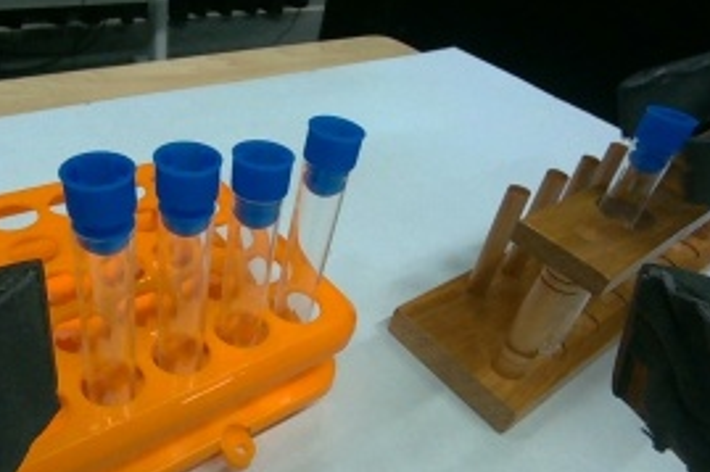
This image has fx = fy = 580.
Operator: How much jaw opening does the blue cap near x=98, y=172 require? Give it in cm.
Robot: Approx. 1.4 cm.
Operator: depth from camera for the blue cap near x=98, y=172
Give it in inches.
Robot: Approx. 5.0 in.
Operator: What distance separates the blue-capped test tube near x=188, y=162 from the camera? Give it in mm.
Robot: Approx. 140 mm.
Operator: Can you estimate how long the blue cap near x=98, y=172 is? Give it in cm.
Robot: Approx. 2.3 cm.
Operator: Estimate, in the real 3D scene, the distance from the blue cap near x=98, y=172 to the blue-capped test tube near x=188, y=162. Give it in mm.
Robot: Approx. 22 mm.
